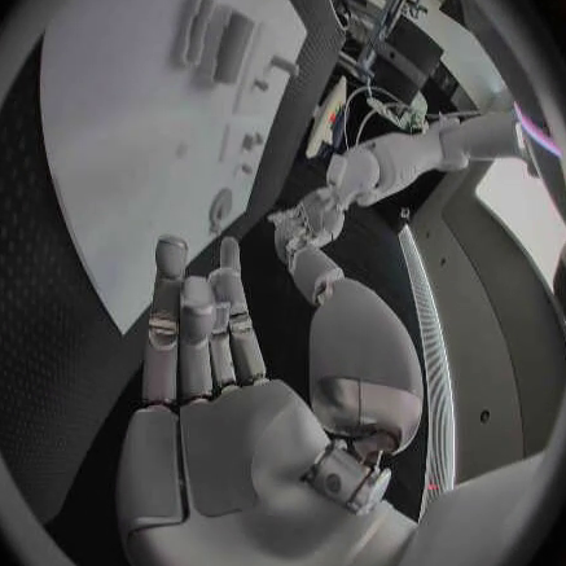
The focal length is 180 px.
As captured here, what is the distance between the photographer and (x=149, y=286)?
0.211 metres

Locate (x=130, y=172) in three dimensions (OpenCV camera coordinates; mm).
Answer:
(-134, -79, 105)

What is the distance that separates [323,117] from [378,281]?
125.9cm

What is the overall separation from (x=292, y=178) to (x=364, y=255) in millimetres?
983

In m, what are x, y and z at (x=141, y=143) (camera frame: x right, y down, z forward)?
(-0.121, -0.099, 0.100)

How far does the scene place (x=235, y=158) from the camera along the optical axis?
0.264 m

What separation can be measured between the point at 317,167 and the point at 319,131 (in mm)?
947

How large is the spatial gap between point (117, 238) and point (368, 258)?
1.902m

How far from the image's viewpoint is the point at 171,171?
0.506ft

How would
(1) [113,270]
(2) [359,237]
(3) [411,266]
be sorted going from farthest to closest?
(3) [411,266]
(2) [359,237]
(1) [113,270]

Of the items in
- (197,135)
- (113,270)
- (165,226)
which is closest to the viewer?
(113,270)

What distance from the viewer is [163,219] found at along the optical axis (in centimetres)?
18.2

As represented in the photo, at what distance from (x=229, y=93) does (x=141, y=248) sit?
0.617 ft

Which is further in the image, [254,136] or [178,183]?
[254,136]

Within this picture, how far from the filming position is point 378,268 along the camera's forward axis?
1712 mm

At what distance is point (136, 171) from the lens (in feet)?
0.363

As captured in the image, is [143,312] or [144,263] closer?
[144,263]

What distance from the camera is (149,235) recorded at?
0.168 metres

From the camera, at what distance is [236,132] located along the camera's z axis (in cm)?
22.4

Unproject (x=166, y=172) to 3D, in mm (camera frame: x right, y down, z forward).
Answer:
(-125, -97, 148)

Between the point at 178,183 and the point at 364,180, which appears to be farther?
the point at 364,180

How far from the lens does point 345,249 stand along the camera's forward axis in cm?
153.3

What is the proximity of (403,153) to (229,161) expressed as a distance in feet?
1.172
